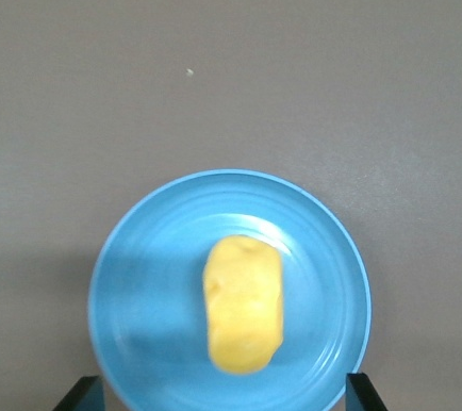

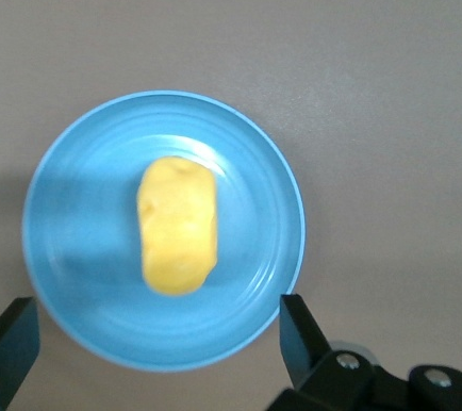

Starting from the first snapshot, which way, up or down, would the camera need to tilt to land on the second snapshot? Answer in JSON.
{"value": "down"}
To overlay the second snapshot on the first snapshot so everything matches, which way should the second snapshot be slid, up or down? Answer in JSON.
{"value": "down"}
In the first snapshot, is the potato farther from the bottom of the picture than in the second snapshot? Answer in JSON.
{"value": "no"}
